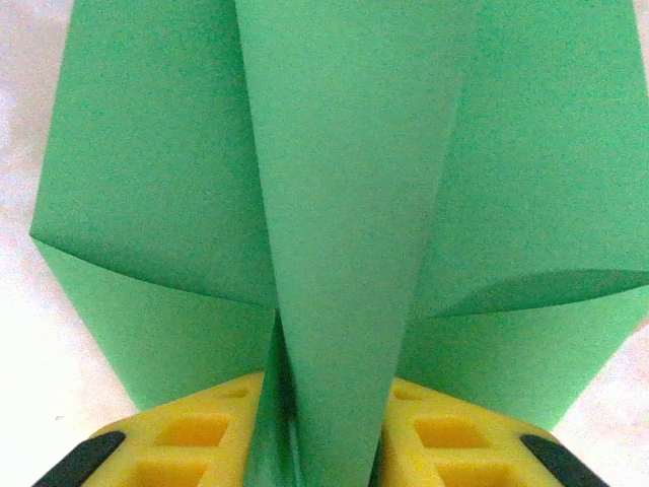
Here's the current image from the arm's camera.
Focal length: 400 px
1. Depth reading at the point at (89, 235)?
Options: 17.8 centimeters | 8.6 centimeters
8.6 centimeters
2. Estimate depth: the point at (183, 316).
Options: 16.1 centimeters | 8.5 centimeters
8.5 centimeters
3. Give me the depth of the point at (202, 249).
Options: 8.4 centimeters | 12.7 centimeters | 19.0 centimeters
8.4 centimeters
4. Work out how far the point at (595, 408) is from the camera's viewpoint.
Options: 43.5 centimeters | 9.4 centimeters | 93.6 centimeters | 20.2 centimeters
9.4 centimeters
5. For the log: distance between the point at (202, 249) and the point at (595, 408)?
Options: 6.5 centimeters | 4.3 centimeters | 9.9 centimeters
9.9 centimeters
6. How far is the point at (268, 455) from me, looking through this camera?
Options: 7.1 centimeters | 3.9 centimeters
7.1 centimeters
